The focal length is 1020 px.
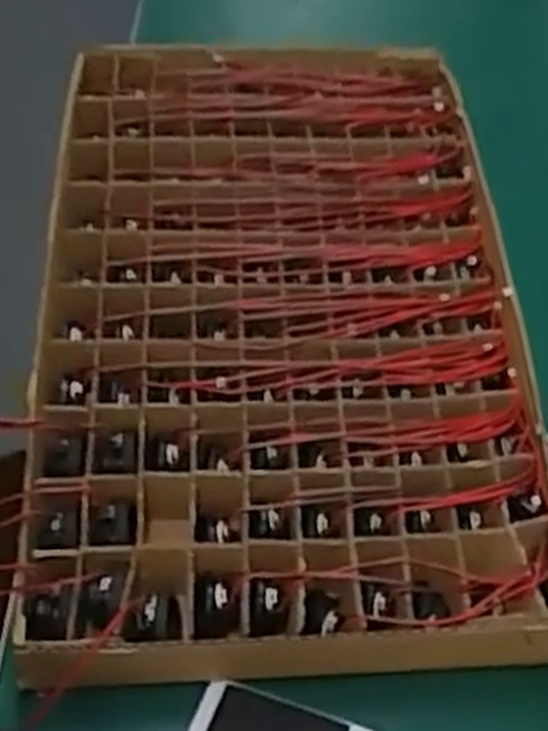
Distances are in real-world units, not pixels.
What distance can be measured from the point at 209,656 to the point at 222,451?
0.365ft

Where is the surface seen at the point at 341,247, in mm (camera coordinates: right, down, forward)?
(40, -66, 598)

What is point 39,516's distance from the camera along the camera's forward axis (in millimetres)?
477

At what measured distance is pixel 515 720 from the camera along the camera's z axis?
0.446 metres

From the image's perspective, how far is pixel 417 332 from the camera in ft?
1.823

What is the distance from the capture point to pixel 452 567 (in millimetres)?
451

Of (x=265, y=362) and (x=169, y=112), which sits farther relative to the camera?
(x=169, y=112)

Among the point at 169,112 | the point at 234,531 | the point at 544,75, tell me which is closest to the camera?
the point at 234,531

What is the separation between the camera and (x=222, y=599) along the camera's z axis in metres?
0.459

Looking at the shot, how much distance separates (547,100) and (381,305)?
1.114 feet

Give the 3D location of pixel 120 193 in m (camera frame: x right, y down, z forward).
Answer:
(-0.090, -0.100, 0.627)

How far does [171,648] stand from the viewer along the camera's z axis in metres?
0.423

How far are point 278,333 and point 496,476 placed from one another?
14.2 centimetres

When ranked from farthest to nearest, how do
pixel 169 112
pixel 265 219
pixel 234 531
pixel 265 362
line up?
1. pixel 169 112
2. pixel 265 219
3. pixel 265 362
4. pixel 234 531

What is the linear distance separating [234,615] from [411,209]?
0.282 m

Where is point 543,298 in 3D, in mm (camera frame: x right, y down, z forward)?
(209, -51, 788)

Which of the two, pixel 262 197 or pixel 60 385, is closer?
pixel 60 385

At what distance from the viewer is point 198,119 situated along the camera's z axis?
0.673 metres

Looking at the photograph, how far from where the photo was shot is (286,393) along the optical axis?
1.716 feet

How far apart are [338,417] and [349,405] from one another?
0.011 metres

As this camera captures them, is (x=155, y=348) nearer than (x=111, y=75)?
Yes

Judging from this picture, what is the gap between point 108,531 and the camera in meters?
0.482

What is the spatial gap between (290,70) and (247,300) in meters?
0.217
